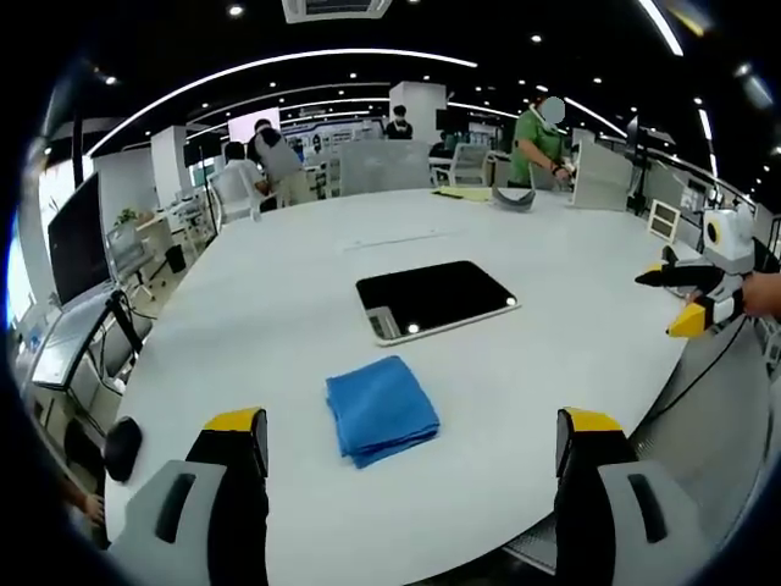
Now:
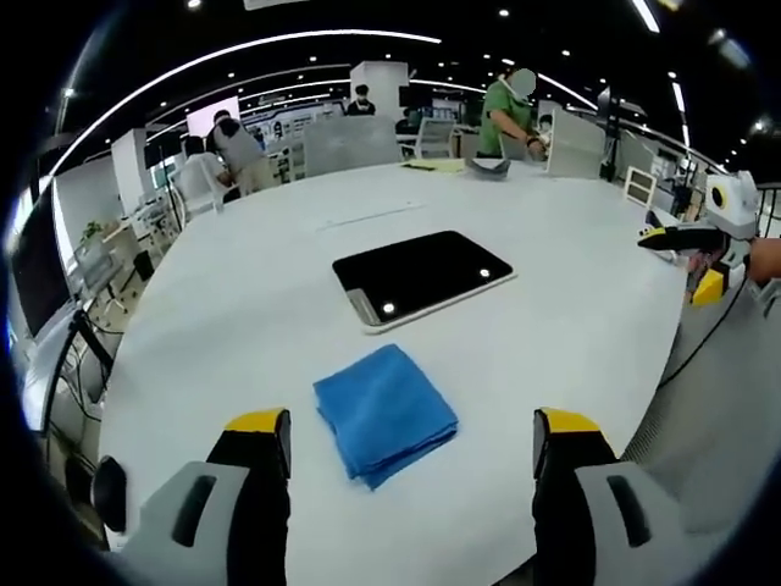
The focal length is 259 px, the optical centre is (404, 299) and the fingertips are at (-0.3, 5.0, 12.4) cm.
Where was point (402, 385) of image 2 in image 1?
[397, 389]
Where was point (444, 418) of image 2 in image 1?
[427, 419]
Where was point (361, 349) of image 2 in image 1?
[370, 357]
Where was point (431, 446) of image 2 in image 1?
[413, 441]
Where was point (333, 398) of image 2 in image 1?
[340, 393]
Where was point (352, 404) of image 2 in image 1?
[354, 399]
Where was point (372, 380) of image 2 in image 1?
[373, 383]
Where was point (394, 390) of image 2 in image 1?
[390, 392]
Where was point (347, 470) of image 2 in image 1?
[340, 449]
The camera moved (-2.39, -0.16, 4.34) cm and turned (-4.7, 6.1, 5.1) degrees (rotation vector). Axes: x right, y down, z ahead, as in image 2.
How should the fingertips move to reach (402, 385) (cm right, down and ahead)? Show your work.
Match in image 1: (397, 389)
Lens distortion: small
Without the rotation = (397, 389) rotated by (4.7, -6.1, -5.1) degrees = (377, 368)
Parallax in x = 377 − 402 = -25 px
Pixels from centre = 377 − 404 = -27 px
Depth = (focal length × move right − pixels from centre × move ahead) ÷ parallax = (259 × (-2.39) − (-27) × 4.34) ÷ (-25) = (-619.01 − (-117.18)) ÷ (-25) = -501.83 ÷ (-25) = 20.1 cm
Right of the camera ≈ -0.2 cm
Down from the camera ≈ 6.9 cm
From the fingertips = (right, down, depth) − fingertips = (-0.2, 6.9, 20.1) − (-0.3, 5.0, 12.4) = (0.1, 1.9, 7.7) cm
Would the fingertips close on that exact spot? no
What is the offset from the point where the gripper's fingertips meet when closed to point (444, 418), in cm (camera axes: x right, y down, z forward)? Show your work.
Match in image 1: (427, 419)
Lens distortion: small
Without the rotation = (427, 419) rotated by (4.7, -6.1, -5.1) degrees = (408, 392)
Parallax in x = 408 − 444 = -36 px
Pixels from centre = 408 − 404 = 4 px
Depth = (focal length × move right − pixels from centre × move ahead) ÷ parallax = (259 × (-2.39) − 4 × 4.34) ÷ (-36) = (-619.01 − 17.36) ÷ (-36) = -636.37 ÷ (-36) = 17.7 cm
Right of the camera ≈ 3.0 cm
Down from the camera ≈ 8.8 cm
From the fingertips = (right, down, depth) − fingertips = (3.0, 8.8, 17.7) − (-0.3, 5.0, 12.4) = (3.3, 3.8, 5.3) cm
Would the fingertips close on that exact spot? no
